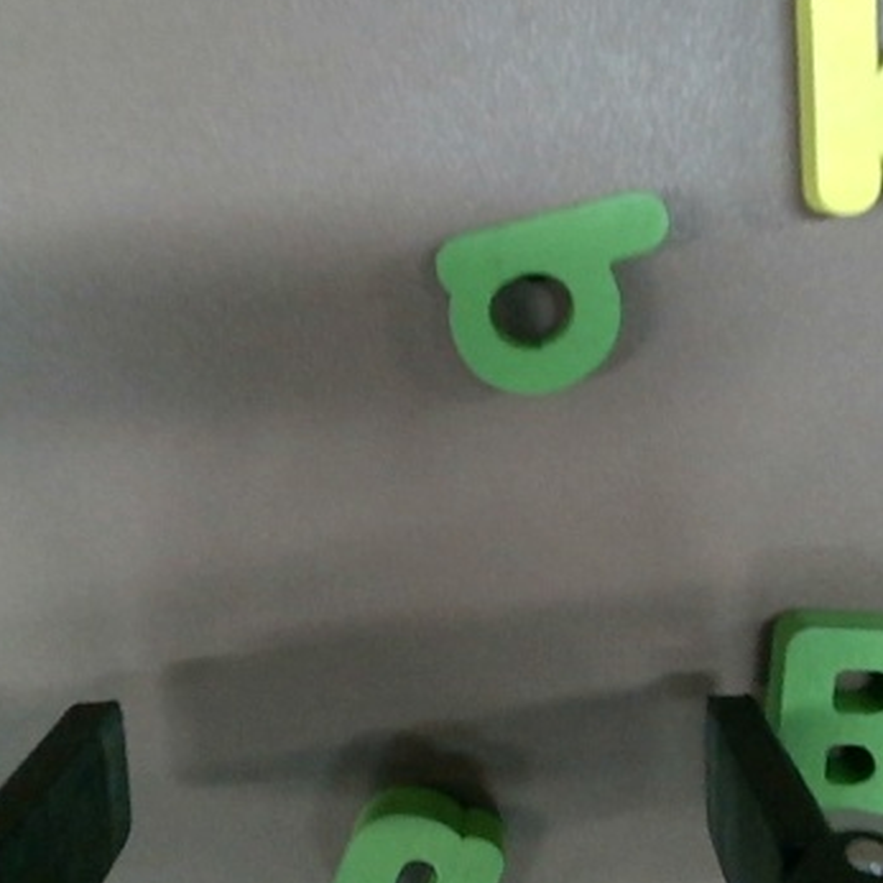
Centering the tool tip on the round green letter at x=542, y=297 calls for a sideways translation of 1.9 centimeters to the right.
